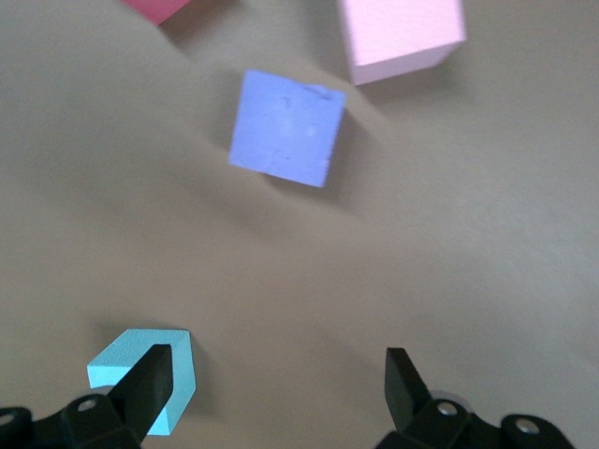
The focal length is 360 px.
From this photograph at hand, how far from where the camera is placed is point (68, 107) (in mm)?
292

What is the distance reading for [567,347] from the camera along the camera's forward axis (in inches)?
11.77

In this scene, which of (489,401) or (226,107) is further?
(489,401)

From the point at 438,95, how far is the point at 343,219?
0.12 m

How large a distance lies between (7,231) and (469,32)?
1.357ft

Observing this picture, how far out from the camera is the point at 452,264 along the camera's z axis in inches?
11.52

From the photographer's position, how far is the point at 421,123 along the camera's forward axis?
272mm

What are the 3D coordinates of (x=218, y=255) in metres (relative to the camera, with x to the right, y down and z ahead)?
(-0.071, 0.023, 0.309)

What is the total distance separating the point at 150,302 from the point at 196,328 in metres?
0.05

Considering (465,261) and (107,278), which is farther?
(107,278)

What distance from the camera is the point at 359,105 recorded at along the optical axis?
273 millimetres

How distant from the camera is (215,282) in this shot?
31.4 centimetres

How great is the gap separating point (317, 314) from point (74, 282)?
0.729ft

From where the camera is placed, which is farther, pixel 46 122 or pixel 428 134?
pixel 46 122

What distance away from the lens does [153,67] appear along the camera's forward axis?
280 mm

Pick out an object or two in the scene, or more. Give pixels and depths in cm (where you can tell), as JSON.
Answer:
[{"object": "blue block", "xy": [180, 382]}, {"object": "purple block", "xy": [287, 127], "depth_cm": 22.4}]

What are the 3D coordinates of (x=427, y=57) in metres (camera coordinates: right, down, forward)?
(0.078, -0.107, 0.226)

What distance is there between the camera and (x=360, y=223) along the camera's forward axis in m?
0.29
